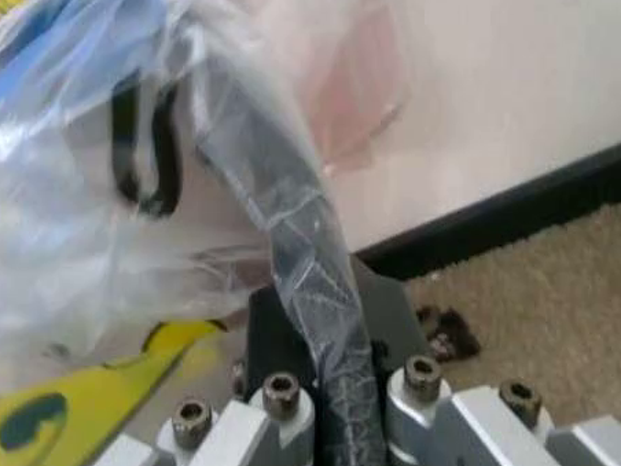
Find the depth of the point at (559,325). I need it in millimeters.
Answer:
About 395 millimeters from the camera.
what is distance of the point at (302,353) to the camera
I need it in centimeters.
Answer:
Somewhere near 10.4 centimeters.
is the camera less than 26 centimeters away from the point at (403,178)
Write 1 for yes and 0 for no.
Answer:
0
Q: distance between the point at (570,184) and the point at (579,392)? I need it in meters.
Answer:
Looks like 0.132 meters.
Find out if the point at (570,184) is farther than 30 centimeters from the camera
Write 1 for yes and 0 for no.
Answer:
1
